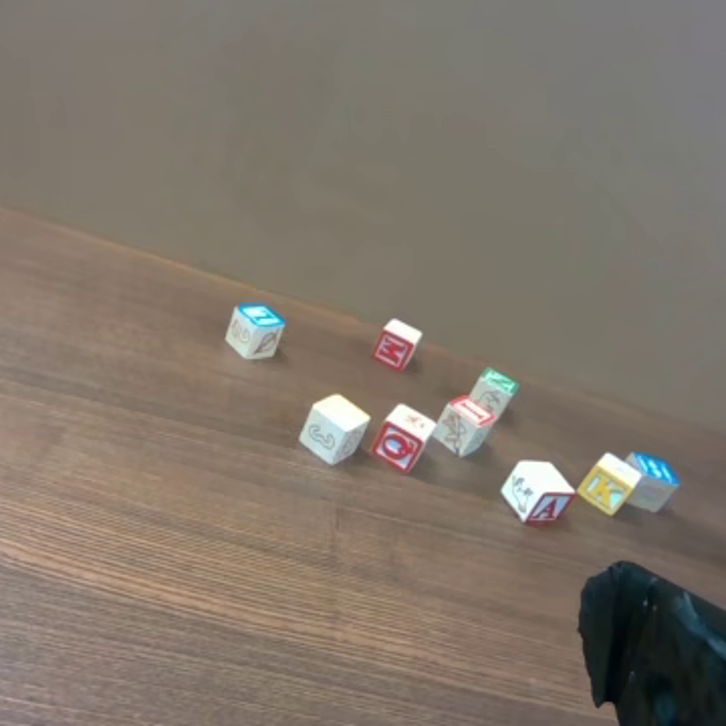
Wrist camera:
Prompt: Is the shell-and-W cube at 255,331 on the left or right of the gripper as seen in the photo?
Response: left

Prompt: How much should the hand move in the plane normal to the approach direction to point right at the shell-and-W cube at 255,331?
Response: left by 27 mm; down by 123 mm

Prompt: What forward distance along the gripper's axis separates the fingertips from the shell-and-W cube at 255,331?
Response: about 383 mm

